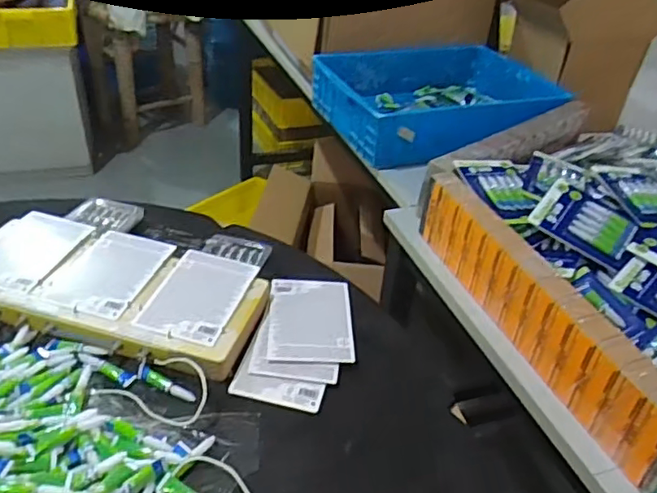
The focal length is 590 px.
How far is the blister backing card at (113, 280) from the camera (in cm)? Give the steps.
Endpoints: (33, 295), (175, 246)
Real span ≈ 21.4 cm
Span in pixels = sqrt((175 - 33)^2 + (295 - 246)^2) = 150 px
Depth = focal length * real span / span in pixels = 590 * 21.4 / 150 = 84.2 cm
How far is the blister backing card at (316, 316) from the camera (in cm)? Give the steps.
Endpoints: (268, 322), (351, 322)
Real span ≈ 11.9 cm
Span in pixels = 351 - 268 = 83 px
Depth = focal length * real span / span in pixels = 590 * 11.9 / 83 = 84.6 cm
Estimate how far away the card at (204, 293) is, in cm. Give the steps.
Endpoints: (132, 324), (259, 268)
Real span ≈ 19.2 cm
Span in pixels = sqrt((259 - 132)^2 + (324 - 268)^2) = 139 px
Depth = focal length * real span / span in pixels = 590 * 19.2 / 139 = 81.5 cm
